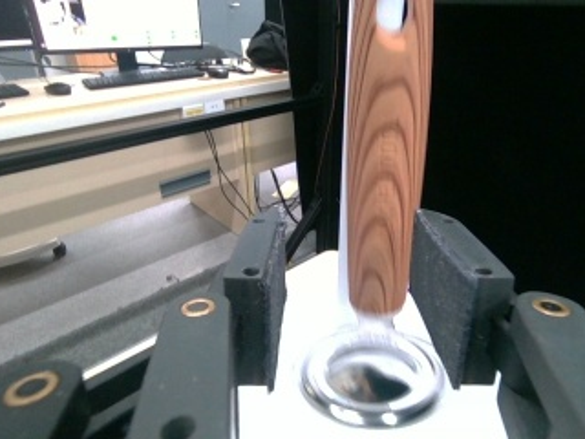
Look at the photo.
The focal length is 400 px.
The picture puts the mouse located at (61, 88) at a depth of 1.34 metres.
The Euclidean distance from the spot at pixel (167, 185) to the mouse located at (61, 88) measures 0.47 metres.
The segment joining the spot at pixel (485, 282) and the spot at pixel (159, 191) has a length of 1.56 metres.
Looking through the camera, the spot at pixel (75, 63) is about 1.69 metres away.
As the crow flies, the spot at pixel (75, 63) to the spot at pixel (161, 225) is 0.82 metres.
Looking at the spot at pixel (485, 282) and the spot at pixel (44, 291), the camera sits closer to the spot at pixel (485, 282).
